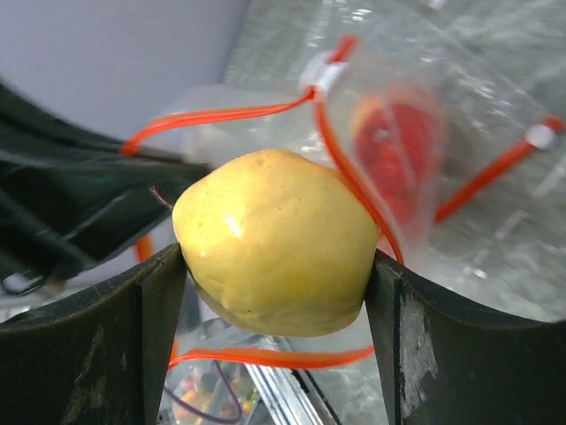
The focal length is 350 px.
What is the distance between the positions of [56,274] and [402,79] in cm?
34.4

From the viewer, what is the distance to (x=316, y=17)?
17.77 inches

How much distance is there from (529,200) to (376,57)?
21.5 cm

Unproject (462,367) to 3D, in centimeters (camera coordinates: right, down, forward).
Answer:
(3.3, 3.0, 6.6)

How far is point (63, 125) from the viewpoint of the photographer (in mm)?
174

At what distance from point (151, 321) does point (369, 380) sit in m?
0.349

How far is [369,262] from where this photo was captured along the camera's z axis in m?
0.126

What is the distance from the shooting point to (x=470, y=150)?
0.309 meters

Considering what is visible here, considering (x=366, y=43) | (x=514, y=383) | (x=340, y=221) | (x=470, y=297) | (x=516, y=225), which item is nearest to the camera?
(x=514, y=383)

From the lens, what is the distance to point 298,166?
0.410 feet

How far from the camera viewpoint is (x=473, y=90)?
30.7cm

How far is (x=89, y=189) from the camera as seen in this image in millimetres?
173

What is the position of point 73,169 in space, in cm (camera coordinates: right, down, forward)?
(-10.1, -1.9, 16.2)

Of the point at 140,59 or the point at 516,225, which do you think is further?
the point at 140,59

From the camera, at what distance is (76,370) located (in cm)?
6.8

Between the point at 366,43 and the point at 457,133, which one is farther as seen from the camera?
the point at 366,43

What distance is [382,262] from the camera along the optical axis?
12.3 centimetres

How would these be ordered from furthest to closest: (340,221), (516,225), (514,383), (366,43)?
(366,43) > (516,225) > (340,221) > (514,383)

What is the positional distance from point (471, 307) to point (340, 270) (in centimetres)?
4.6

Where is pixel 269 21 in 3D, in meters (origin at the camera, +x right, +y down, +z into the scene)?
(-0.031, -0.286, 0.525)

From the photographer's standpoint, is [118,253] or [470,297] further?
[470,297]

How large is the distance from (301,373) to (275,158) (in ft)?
1.400

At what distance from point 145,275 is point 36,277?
108 millimetres
